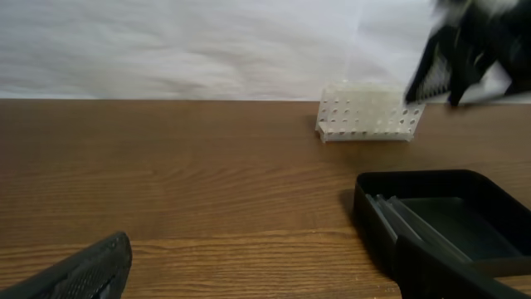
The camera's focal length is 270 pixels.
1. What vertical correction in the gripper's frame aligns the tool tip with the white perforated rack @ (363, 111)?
down by 6.9 centimeters
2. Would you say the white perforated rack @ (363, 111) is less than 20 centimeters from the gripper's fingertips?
no
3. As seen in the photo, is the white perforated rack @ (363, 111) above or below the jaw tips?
above
